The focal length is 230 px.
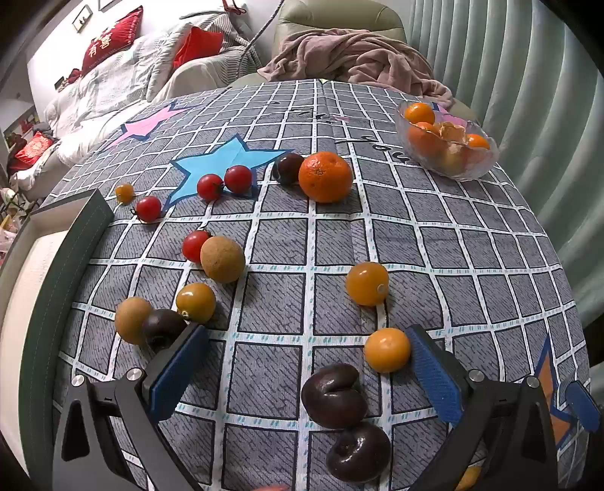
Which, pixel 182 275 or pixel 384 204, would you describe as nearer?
pixel 182 275

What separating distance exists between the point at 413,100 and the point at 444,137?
0.998ft

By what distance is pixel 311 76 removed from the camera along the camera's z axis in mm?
652

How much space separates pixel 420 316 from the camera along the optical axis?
116mm

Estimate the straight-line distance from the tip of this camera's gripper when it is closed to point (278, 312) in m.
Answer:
0.02

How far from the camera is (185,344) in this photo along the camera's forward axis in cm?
8.4

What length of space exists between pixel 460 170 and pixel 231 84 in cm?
83.0

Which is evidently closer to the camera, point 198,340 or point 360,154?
point 198,340

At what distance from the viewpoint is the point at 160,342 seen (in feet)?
0.29

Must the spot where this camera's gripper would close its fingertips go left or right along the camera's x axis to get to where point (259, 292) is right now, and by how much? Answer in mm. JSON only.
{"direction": "left", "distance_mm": 24}

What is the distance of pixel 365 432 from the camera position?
70 mm

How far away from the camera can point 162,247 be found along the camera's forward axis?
5.65 inches

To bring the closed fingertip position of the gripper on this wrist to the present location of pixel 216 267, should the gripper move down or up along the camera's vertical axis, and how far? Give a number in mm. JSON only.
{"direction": "up", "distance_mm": 30}

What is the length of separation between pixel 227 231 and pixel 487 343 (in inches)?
7.30

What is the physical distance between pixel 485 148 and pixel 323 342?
0.24 metres

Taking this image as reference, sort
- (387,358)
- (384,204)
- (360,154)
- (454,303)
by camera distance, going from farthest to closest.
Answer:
1. (360,154)
2. (384,204)
3. (454,303)
4. (387,358)

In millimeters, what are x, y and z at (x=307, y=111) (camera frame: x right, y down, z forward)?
(3, -203, 278)

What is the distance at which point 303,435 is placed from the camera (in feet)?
0.27

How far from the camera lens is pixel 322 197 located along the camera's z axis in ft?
0.52

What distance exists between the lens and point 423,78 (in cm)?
61.3

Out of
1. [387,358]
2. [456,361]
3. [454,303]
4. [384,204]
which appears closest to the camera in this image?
[456,361]

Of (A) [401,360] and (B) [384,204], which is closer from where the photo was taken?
(A) [401,360]

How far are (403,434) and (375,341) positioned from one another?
0.05 meters

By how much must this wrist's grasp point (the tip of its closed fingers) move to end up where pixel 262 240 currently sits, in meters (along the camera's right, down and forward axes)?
(-0.026, -0.046, 0.017)

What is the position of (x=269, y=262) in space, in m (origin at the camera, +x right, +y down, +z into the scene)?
(-0.021, 0.003, 0.137)

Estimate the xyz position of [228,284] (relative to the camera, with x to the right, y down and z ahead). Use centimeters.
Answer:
(-4.4, 1.5, 12.9)

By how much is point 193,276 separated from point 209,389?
68 mm
